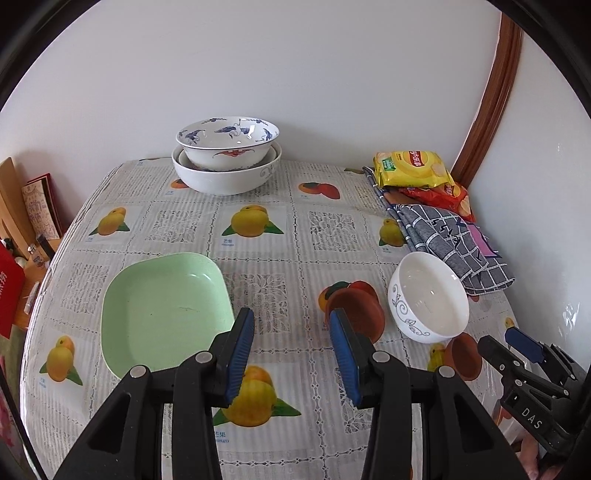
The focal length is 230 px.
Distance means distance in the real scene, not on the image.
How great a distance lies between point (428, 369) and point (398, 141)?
0.54 meters

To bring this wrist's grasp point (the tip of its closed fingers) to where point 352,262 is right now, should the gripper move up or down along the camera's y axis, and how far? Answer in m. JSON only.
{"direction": "up", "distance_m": 0.027}

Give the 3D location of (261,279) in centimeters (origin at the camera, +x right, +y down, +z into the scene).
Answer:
(-3.8, 2.8, 28.0)

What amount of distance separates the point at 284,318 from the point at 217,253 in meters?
0.12

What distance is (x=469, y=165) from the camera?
514 mm

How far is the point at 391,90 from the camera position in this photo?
39.2cm

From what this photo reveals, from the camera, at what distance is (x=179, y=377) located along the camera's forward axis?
2.46 inches

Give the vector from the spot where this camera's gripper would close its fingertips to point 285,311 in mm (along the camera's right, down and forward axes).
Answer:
(-7, 28, 128)

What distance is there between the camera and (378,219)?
15.63 inches

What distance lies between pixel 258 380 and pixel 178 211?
0.28m

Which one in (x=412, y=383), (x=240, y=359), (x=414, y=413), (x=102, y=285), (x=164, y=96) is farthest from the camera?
(x=164, y=96)

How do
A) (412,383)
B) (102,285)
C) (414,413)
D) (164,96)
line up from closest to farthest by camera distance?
(412,383), (414,413), (102,285), (164,96)

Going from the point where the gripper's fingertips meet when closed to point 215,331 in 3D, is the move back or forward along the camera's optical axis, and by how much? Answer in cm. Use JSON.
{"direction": "forward", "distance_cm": 8.5}

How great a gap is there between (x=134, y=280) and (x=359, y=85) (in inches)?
21.94

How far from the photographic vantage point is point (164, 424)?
0.486 feet

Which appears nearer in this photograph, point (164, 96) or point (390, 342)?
point (390, 342)

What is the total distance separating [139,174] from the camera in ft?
1.28

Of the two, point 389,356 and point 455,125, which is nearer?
point 389,356

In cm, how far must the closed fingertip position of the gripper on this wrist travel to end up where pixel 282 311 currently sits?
13.1

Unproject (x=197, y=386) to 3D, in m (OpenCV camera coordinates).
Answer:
(-0.030, 0.041, 0.060)

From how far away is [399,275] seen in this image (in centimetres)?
23.9

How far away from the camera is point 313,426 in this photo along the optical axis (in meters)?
0.18

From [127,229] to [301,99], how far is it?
1.397 feet

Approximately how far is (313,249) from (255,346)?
0.16 meters

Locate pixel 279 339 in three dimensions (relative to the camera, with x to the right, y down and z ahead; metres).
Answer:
(-0.014, 0.090, 0.236)

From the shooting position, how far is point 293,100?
0.41 meters

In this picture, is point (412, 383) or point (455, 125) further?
point (455, 125)
